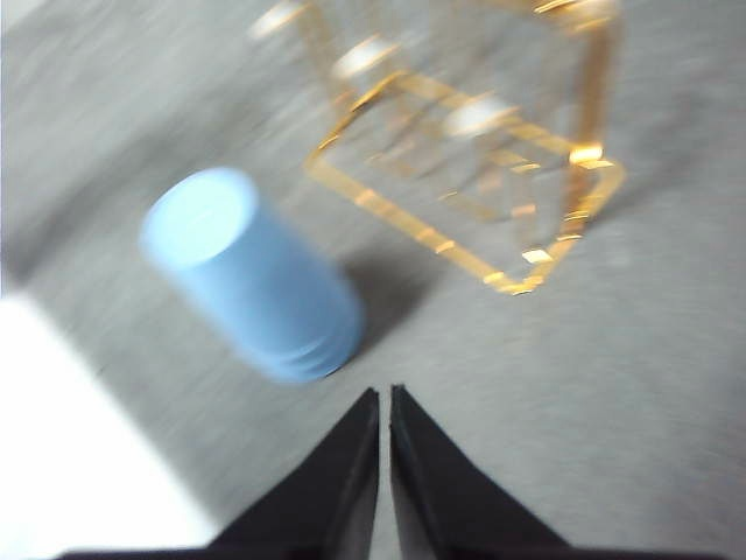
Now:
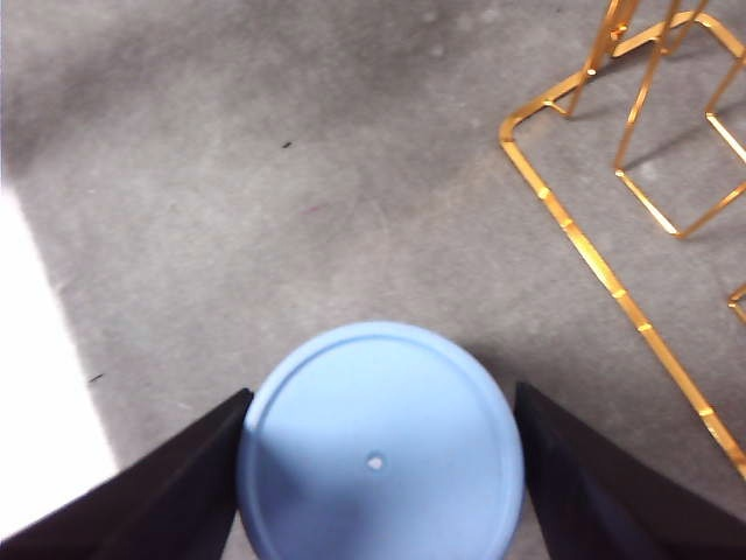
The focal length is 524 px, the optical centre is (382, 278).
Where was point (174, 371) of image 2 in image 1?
[147, 350]
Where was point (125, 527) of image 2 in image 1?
on the gripper
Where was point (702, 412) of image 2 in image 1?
[448, 251]
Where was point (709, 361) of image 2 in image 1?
[445, 227]
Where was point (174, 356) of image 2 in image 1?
[146, 342]
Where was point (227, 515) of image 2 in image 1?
on the gripper
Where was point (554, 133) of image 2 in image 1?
[339, 151]
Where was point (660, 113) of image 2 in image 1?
[389, 125]
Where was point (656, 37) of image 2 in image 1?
[375, 93]
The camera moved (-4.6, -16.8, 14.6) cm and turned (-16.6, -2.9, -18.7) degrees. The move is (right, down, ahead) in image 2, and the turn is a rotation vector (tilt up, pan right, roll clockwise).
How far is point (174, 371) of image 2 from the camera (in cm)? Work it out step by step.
Match in image 1: (147, 350)
Lens distortion: small
With the camera's turn undone = (147, 350) rotated by (16.6, 2.9, 18.7) degrees = (187, 124)
Disparity in y = 124 - 371 = -247 px
Pixels from centre = 124 - 278 = -154 px
Depth = (focal length × move down - pixels from centre × move ahead) / disparity = (524 × (-16.8) - (-154) × 14.6) / (-247) = (-8803.2 - (-2248.4)) / (-247) = -6554.8 / (-247) = 26.5 cm
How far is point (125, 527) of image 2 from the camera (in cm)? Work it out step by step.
Match in image 1: it moves with the camera, so can't triangulate
Depth by eye ≈ 7.2 cm
